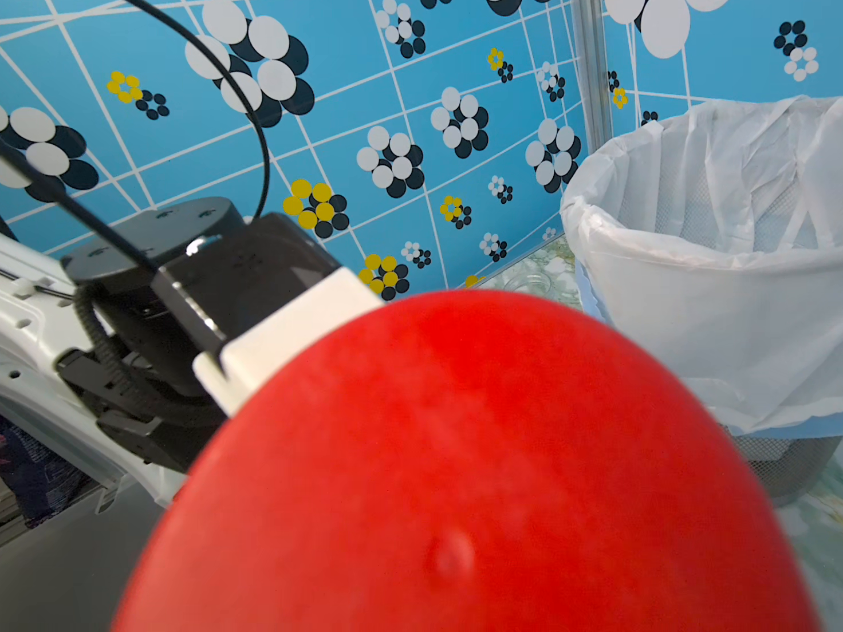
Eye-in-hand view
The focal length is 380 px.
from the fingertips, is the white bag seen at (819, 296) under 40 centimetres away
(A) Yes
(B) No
(A) Yes
